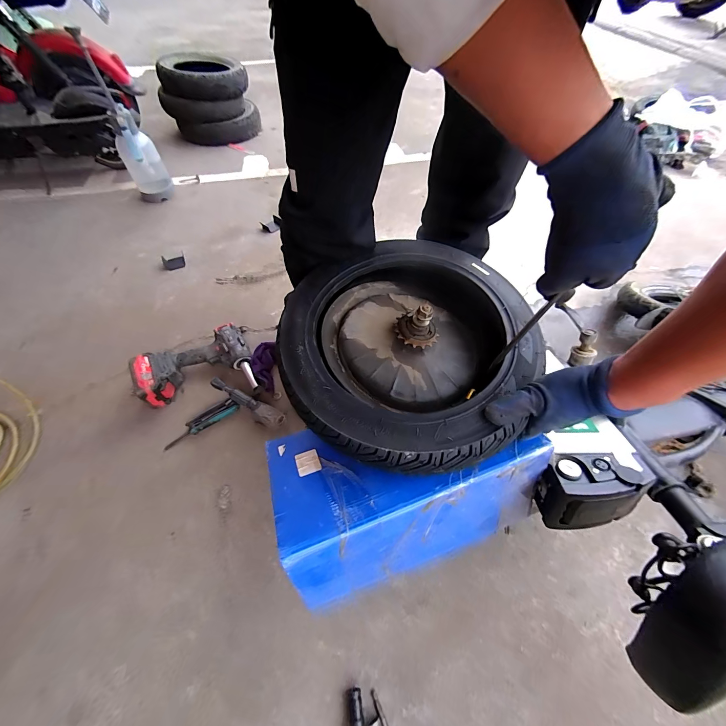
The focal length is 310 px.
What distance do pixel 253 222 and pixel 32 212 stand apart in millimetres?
705

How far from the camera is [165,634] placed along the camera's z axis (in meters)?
0.47

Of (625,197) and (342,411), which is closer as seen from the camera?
(625,197)

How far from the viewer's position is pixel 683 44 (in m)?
1.54

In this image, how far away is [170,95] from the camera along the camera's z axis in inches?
48.40

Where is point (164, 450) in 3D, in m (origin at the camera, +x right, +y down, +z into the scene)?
(-0.415, 0.182, 0.642)

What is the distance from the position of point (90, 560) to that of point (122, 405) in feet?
1.02

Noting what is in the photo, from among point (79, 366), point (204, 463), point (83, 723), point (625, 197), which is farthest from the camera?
point (79, 366)

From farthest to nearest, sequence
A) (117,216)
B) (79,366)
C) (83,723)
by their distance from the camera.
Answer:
(117,216)
(79,366)
(83,723)

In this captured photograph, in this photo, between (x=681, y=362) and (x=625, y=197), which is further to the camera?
(x=681, y=362)

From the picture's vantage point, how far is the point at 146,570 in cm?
51.5

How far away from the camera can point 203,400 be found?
717 mm

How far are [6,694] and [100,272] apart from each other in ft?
3.06

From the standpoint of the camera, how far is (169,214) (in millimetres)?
1084

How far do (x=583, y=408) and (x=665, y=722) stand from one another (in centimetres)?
48.6

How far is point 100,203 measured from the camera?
3.547 ft

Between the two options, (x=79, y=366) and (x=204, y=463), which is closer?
(x=204, y=463)

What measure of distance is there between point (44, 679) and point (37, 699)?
0.02 metres

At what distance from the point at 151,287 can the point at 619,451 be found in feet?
3.81

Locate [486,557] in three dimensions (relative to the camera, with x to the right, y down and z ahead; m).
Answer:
(0.216, 0.342, 0.539)

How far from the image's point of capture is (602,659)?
0.45 m

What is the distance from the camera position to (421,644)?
47.5 cm

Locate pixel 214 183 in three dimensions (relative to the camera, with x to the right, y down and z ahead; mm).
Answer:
(-588, -711, 1214)
